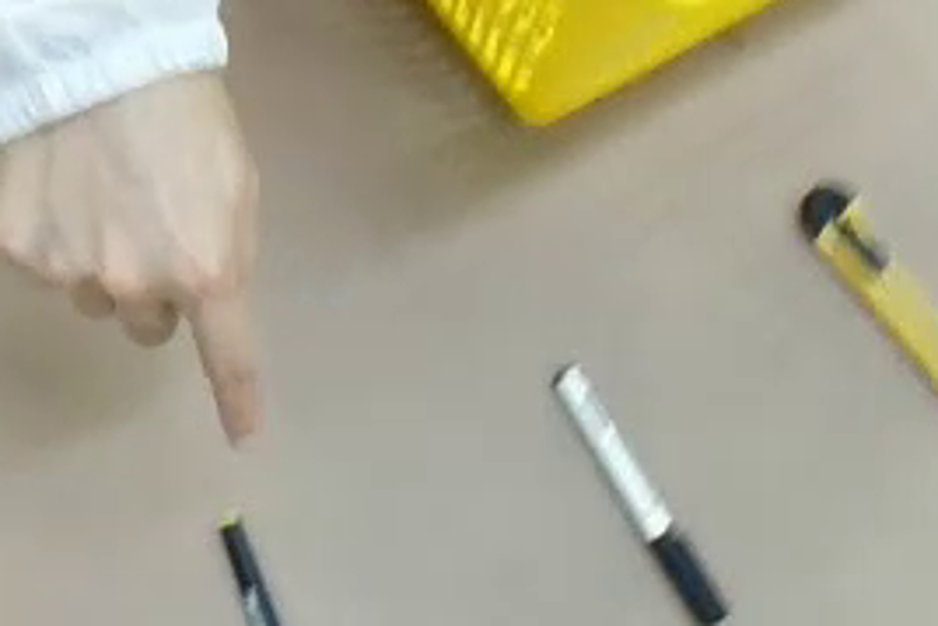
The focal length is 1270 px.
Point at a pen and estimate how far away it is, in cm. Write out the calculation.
Position in the image: (575, 396)
Opposite edges: (560, 370), (716, 623)
Span in pixels = √((716 - 560)² + (623 - 370)²) = 297 px
True span ≈ 13.7 cm
Depth = focal length × true span / span in pixels = 1270 × 13.7 / 297 = 58.6 cm
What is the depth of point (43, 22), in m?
0.402
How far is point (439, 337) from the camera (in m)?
0.578
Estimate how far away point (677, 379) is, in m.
0.595
